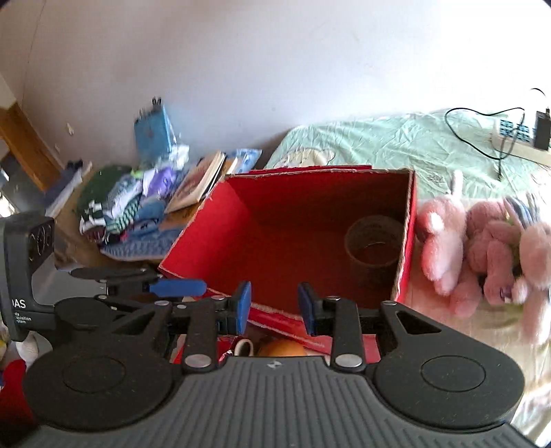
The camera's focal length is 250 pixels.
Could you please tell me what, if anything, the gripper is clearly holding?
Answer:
Nothing is clearly held between the black gripper fingers.
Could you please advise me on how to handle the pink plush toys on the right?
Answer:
They look soft, so a gentle grip around the body of one toy at a time should work well.
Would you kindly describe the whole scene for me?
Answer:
An open red box with a dark round item inside sits in the middle of the view, with black gripper parts in the foreground. Pink plush toys lie on a patterned surface to the right, and a cluttered pile of fabric and other items is on the left. A plain pale wall is behind them.
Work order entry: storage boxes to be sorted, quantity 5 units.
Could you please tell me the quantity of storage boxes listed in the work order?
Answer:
5 units
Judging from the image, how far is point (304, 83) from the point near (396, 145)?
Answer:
Point (304, 83) and the point near (396, 145) are 27.8cm apart.
